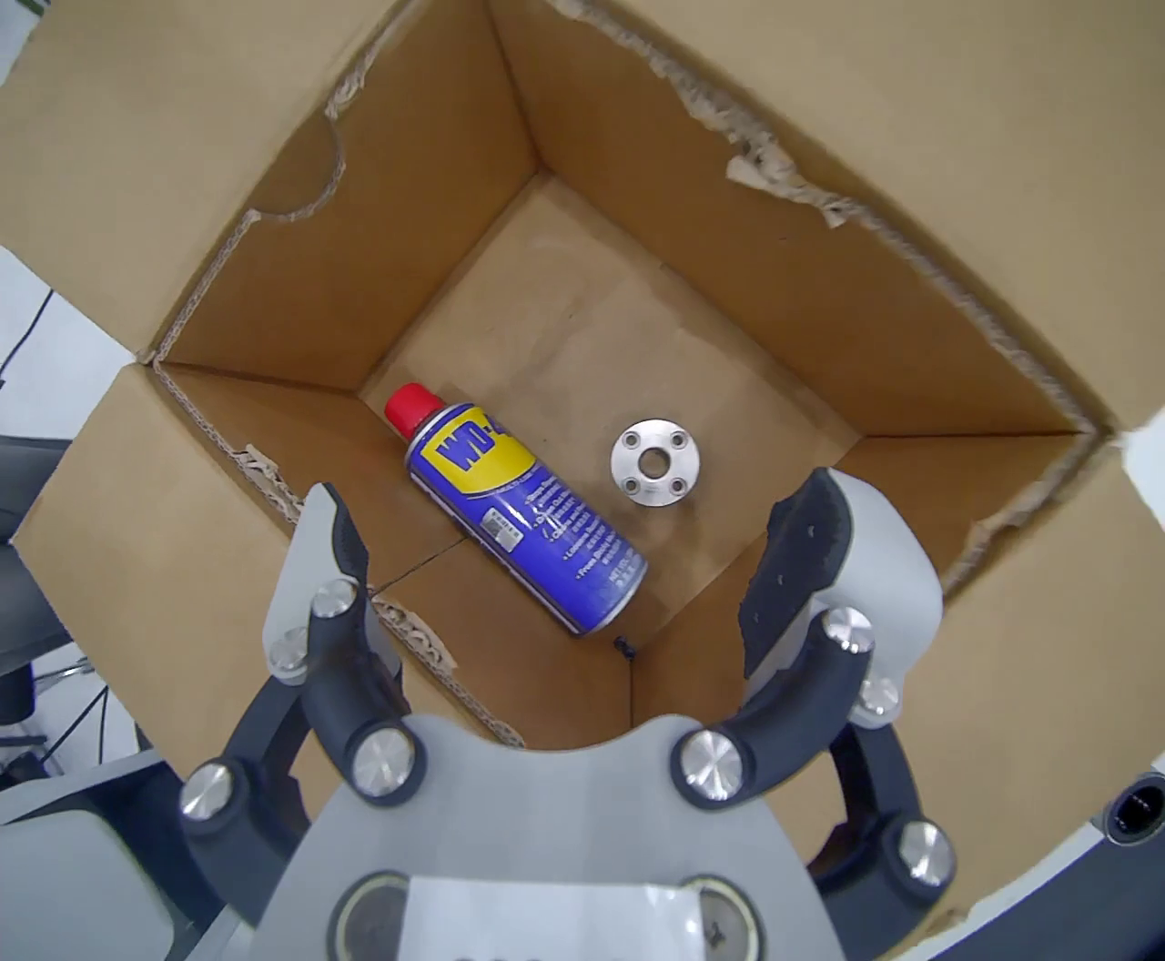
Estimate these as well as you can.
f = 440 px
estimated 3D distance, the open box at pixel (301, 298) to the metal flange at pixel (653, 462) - 232 millimetres.
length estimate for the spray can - 200 millimetres.
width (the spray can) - 60 millimetres.
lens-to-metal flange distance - 292 millimetres.
